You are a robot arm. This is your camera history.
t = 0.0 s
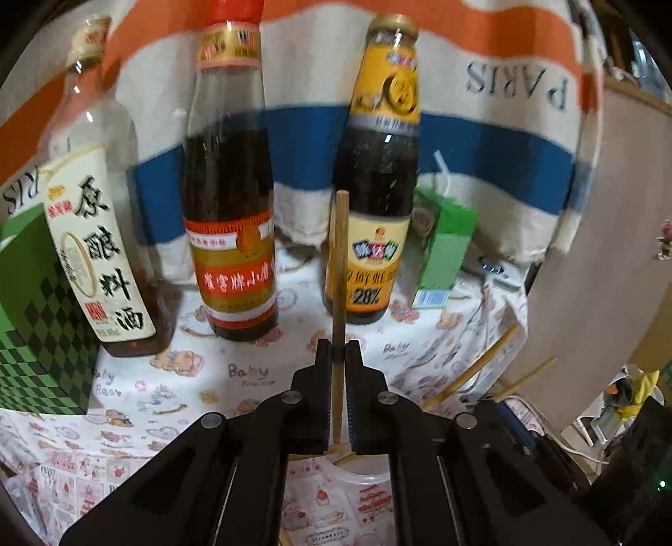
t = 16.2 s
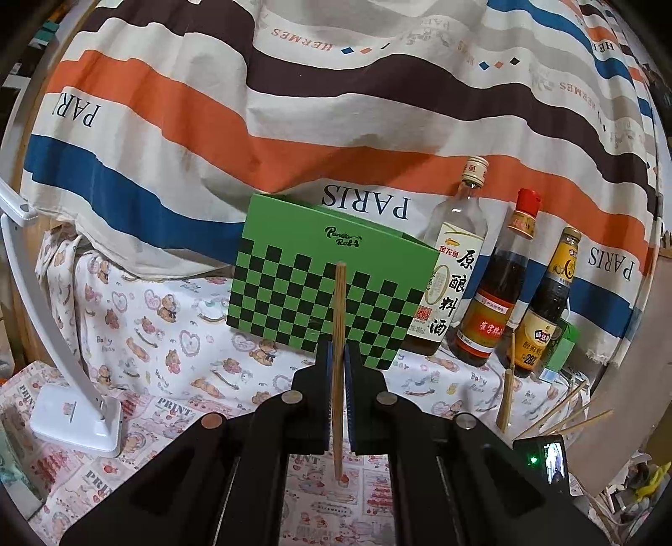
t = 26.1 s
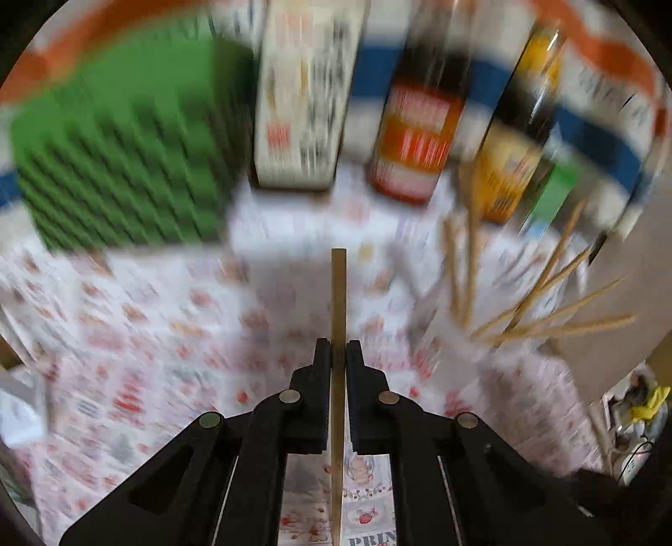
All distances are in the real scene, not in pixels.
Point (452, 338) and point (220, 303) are 0.211m apart.
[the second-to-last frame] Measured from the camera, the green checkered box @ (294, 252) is 0.218m away.
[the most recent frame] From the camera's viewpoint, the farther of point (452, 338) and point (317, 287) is point (317, 287).
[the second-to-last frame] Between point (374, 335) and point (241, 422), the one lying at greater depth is point (374, 335).
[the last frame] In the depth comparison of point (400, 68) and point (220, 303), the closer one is point (400, 68).
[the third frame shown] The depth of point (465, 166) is 0.232m.
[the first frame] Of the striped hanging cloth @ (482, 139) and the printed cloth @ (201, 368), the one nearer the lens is the printed cloth.
